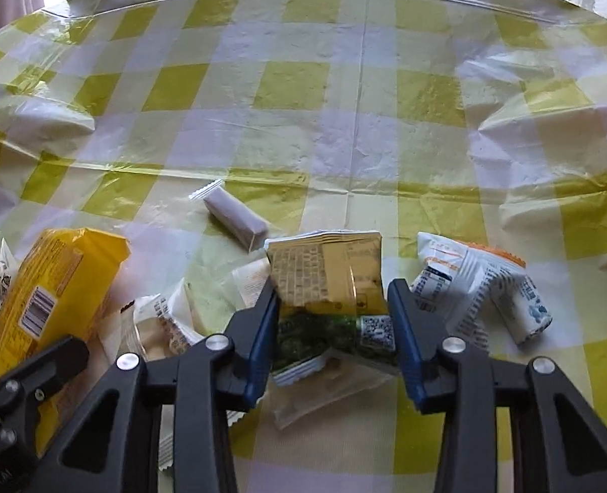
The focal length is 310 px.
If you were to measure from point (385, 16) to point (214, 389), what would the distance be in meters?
0.317

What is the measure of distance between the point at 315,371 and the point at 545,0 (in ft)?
1.508

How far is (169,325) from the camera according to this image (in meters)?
0.123

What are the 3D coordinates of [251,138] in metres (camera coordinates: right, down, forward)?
(-0.039, -0.077, 0.211)

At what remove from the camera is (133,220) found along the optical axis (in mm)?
183

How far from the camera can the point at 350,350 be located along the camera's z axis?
10.5cm

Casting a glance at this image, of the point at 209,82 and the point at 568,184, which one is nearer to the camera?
the point at 568,184

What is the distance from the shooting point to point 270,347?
9.5 cm

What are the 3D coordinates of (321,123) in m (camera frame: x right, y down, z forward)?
(0.012, -0.087, 0.208)

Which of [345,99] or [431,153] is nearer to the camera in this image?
[431,153]

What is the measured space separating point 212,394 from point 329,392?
5.9cm

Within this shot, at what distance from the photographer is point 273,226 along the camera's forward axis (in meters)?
0.177

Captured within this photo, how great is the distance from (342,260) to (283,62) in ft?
0.658

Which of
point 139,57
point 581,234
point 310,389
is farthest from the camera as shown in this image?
point 139,57

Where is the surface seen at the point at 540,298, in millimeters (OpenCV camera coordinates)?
(119, 31, 123)

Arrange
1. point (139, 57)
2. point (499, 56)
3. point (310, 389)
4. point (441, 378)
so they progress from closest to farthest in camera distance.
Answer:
1. point (441, 378)
2. point (310, 389)
3. point (499, 56)
4. point (139, 57)

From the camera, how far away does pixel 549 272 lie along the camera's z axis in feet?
0.460

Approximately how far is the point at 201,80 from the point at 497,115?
0.831 feet

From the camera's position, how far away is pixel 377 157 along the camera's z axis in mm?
195

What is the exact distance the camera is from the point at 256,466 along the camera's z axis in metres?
0.102

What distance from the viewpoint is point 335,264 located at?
11.2cm

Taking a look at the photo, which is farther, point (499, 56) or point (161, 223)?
point (499, 56)

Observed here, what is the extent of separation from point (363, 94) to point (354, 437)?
22.2 centimetres
